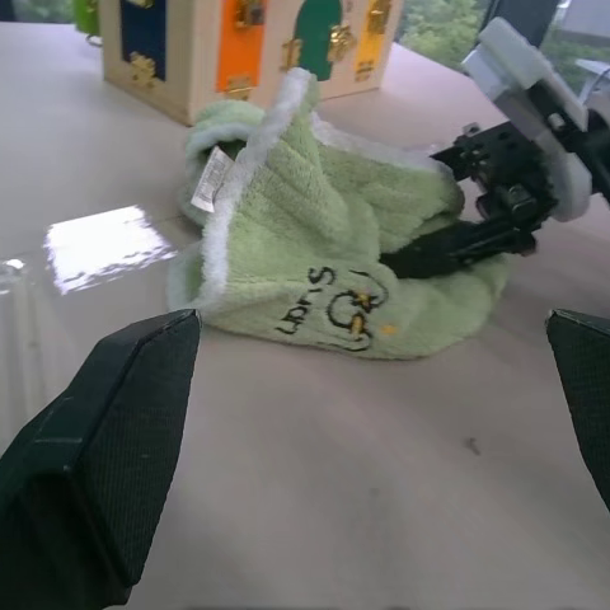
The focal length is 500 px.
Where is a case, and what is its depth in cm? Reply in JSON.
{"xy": [182, 54], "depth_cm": 36.6}
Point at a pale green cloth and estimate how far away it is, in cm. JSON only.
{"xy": [315, 200], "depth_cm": 23.2}
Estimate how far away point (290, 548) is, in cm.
16.0
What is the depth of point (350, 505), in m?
0.175
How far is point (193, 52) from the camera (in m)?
0.359
